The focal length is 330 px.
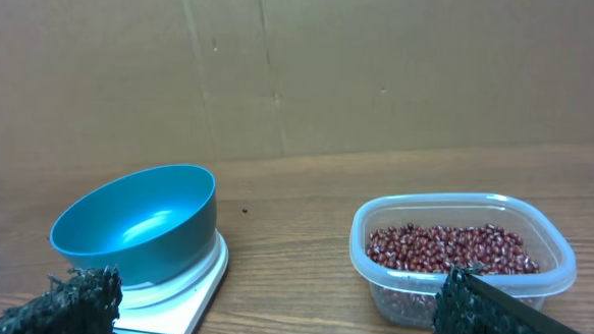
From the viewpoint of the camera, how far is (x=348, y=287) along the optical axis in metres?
0.33

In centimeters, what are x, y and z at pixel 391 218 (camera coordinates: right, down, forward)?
(9.5, 5.2, 33.8)

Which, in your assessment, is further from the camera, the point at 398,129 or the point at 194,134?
the point at 194,134

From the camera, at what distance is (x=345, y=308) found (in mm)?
312

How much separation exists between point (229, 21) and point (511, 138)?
1.699 feet

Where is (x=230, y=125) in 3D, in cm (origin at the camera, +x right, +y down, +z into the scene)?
(-13.1, -8.2, 64.8)

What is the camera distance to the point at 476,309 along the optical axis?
0.08 m

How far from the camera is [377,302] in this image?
28.4 cm

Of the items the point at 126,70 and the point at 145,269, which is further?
the point at 126,70

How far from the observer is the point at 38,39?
2.114 feet

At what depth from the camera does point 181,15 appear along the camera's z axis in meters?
0.57

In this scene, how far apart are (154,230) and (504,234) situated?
0.38m

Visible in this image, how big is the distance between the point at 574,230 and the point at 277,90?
45.9cm

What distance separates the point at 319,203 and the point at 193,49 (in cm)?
36.7

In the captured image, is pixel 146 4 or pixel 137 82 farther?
pixel 137 82

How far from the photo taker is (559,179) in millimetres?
454

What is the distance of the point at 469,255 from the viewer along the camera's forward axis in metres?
0.29
